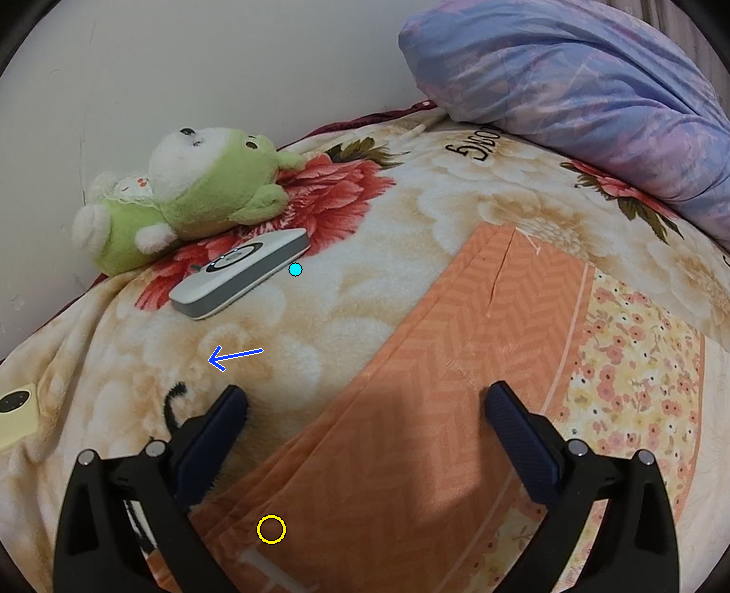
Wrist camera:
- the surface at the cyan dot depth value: 166mm
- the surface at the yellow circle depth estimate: 69mm
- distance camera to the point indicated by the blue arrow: 118mm
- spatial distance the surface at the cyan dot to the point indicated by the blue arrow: 73mm
